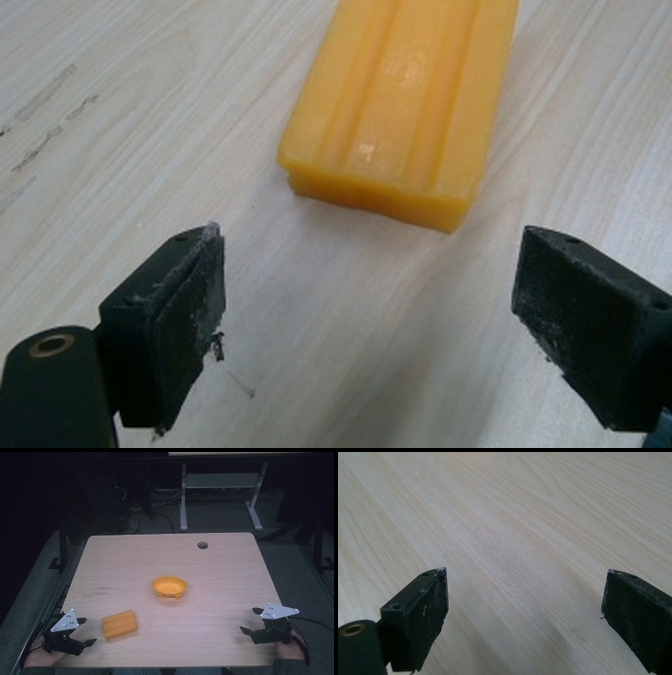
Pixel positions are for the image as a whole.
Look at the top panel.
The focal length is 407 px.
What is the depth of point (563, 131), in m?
0.169
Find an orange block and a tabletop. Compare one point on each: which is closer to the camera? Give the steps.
Orange block: pixel (400, 99), depth ≈ 14.5 cm
Tabletop: pixel (125, 113), depth ≈ 19.5 cm
Comparison: 14.5 < 19.5
Closer: orange block
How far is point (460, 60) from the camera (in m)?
0.150
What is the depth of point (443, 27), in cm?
15.6
